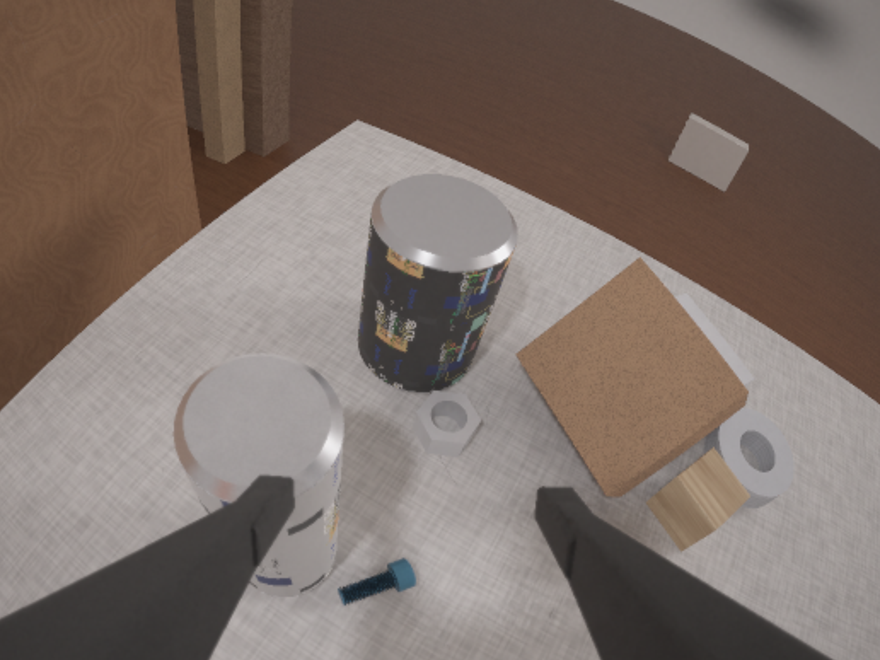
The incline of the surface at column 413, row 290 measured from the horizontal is 90°.
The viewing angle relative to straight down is 41°.
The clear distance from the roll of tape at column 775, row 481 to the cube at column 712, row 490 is 0.7 in.
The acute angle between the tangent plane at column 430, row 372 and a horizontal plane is 90°.
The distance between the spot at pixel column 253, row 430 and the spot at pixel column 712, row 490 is 9.9 in.
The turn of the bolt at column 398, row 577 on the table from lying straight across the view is 25°.
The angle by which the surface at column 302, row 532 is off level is 90°.
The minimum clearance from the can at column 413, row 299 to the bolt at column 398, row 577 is 4.0 in.
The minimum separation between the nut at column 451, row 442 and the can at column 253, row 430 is 2.7 in.
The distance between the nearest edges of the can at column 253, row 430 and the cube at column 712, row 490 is 7.2 in.
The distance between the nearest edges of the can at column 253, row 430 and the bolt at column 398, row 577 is 0.3 in.
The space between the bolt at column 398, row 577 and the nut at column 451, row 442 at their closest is 2.6 in.
